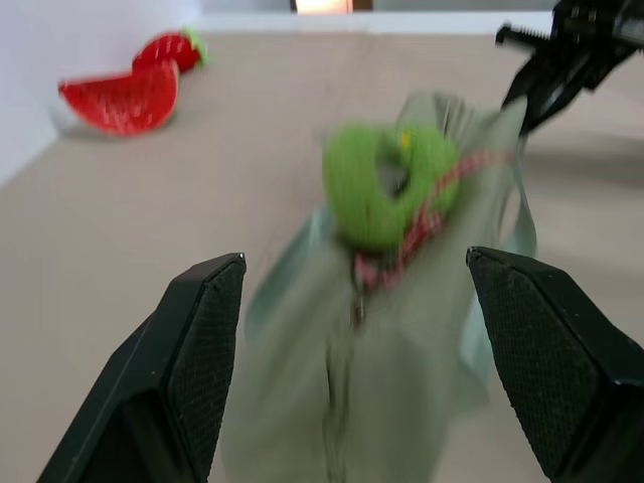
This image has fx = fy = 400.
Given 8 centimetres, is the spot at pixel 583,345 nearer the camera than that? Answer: Yes.
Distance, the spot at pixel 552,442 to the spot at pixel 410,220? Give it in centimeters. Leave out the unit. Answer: 13.5
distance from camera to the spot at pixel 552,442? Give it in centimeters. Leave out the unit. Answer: 6.8
